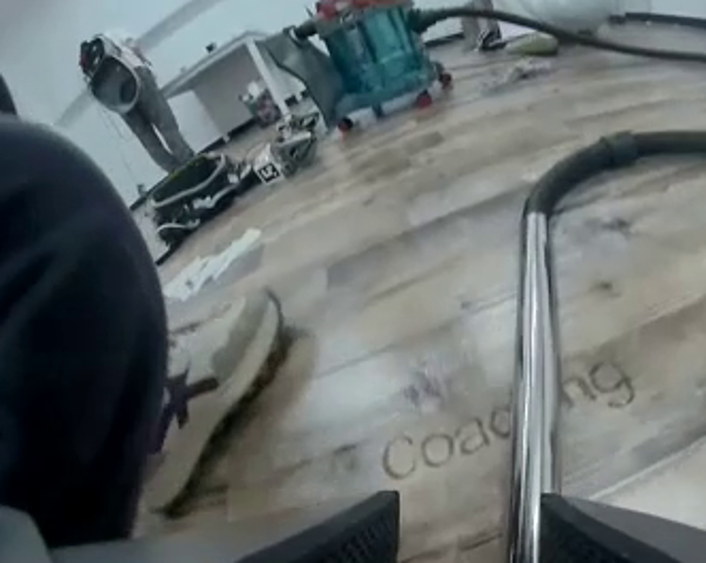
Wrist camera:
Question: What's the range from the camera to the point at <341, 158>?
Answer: Approximately 34.8 in.

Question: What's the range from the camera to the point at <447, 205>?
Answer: Approximately 18.0 in.

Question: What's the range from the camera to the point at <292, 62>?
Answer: Approximately 39.0 in.

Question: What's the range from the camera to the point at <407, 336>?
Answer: Approximately 12.2 in.

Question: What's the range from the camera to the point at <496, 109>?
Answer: Approximately 28.0 in.

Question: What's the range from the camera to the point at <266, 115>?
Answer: Approximately 102.2 in.

